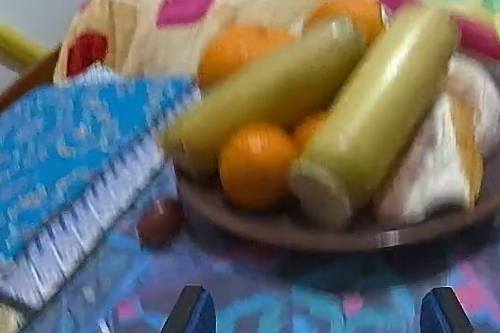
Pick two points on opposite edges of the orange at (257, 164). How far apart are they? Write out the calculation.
True size ≈ 3.8 cm
Edge pixels: (257, 123), (257, 209)
Size in the image = 209 - 123 = 86 px
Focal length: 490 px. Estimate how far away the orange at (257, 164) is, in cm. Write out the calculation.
Depth = focal length · true size / size in the image = 490 · 3.8 / 86 = 21.7 cm
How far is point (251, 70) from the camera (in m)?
0.231
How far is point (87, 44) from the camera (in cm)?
70.9
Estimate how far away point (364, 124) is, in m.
0.198
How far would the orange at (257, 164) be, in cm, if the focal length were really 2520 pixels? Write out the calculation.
Depth = focal length · true size / size in the image = 2520 · 3.8 / 86 = 111.3 cm
